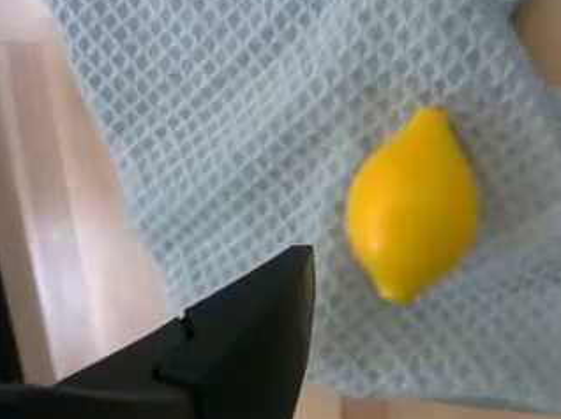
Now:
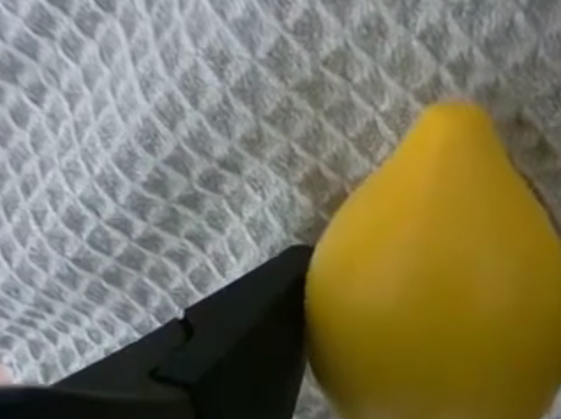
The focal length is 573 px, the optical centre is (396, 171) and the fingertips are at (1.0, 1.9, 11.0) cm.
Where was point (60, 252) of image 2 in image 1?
[225, 177]
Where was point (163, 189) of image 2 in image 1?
[288, 141]
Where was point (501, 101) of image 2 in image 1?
[457, 103]
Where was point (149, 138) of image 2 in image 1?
[288, 113]
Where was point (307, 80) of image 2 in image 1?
[369, 86]
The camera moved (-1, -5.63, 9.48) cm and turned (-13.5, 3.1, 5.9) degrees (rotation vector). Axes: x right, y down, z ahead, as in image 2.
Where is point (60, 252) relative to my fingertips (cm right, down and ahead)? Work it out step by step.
Match in image 1: (225, 177)
Lens distortion: small
Without the rotation = (225, 177) rotated by (13.5, -3.1, -5.9) degrees = (181, 59)
Disparity in y = 59 - 252 = -193 px
Pixels from centre = 59 - 171 = -112 px
Depth = (focal length · move down - pixels from centre · move ahead) / disparity = (573 · (-5.63) - (-112) · 9.48) / (-193) = (-3225.99 - (-1061.76)) / (-193) = -2164.23 / (-193) = 11.2 cm
Right of the camera = (x - centre x) · depth / focal length = (60 - 396) · 11.2 / 573 = -6.6 cm
Down from the camera = (y - centre y) · depth / focal length = (252 - 171) · 11.2 / 573 = 1.6 cm
From the fingertips = (right, down, depth) - fingertips = (-6.6, 1.6, 11.2) - (1.0, 1.9, 11.0) = (-7.6, -0.3, 0.2) cm
Between the fingers? no
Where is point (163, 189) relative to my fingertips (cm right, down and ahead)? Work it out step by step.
Match in image 1: (288, 141)
Lens distortion: small
Without the rotation = (288, 141) rotated by (13.5, -3.1, -5.9) degrees = (241, 14)
Disparity in y = 14 - 189 = -175 px
Pixels from centre = 14 - 171 = -157 px
Depth = (focal length · move down - pixels from centre · move ahead) / disparity = (573 · (-5.63) - (-157) · 9.48) / (-175) = (-3225.99 - (-1488.36)) / (-175) = -1737.63 / (-175) = 9.9 cm
Right of the camera = (x - centre x) · depth / focal length = (163 - 396) · 9.9 / 573 = -4.0 cm
Down from the camera = (y - centre y) · depth / focal length = (189 - 171) · 9.9 / 573 = 0.3 cm
From the fingertips = (right, down, depth) - fingertips = (-4.0, 0.3, 9.9) - (1.0, 1.9, 11.0) = (-5.0, -1.6, -1.1) cm
Between the fingers? no
